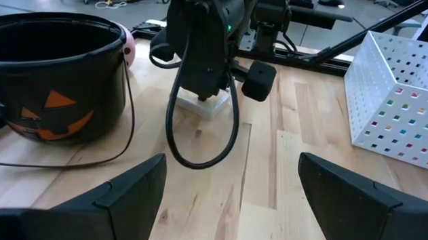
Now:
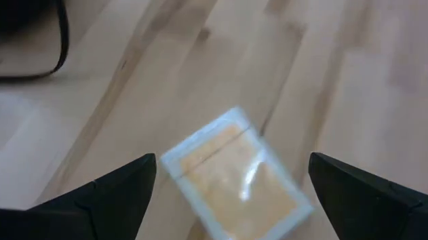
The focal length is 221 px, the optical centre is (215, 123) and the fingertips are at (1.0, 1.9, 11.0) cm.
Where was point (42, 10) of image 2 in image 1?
[109, 129]
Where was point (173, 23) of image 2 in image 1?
[181, 129]
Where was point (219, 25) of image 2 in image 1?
[205, 127]
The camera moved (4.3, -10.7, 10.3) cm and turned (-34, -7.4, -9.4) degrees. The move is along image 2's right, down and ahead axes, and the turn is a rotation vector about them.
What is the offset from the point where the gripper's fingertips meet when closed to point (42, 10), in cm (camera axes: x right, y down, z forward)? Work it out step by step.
In image 1: (109, 129)
Lens distortion: small
Without the rotation = (109, 129) rotated by (34, 7.4, 9.4) degrees = (138, -33)
Disparity in x = 138 - 42 = 96 px
Pixels from centre = 138 - 215 = -77 px
Depth = (focal length * move right - pixels from centre * move ahead) / disparity = (221 * 4.3 - (-77) * 10.3) / 96 = (950.3 - (-793.1)) / 96 = 1743.4 / 96 = 18.2 cm
Right of the camera ~ -14.5 cm
Down from the camera ~ -9.5 cm
Offset = (right, down, depth) - fingertips = (-14.5, -9.5, 18.2) - (1.0, 1.9, 11.0) = (-15.5, -11.4, 7.2) cm
Would the fingertips close on that exact spot? no
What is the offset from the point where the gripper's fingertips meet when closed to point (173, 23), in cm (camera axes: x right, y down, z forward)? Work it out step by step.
In image 1: (181, 129)
Lens distortion: small
Without the rotation = (181, 129) rotated by (34, 7.4, 9.4) degrees = (219, -21)
Disparity in x = 219 - 173 = 46 px
Pixels from centre = 219 - 215 = 4 px
Depth = (focal length * move right - pixels from centre * move ahead) / disparity = (221 * 4.3 - 4 * 10.3) / 46 = (950.3 - 41.2) / 46 = 909.1 / 46 = 19.8 cm
Right of the camera ~ -3.7 cm
Down from the camera ~ -9.1 cm
Offset = (right, down, depth) - fingertips = (-3.7, -9.1, 19.8) - (1.0, 1.9, 11.0) = (-4.7, -11.0, 8.8) cm
Would the fingertips close on that exact spot? no
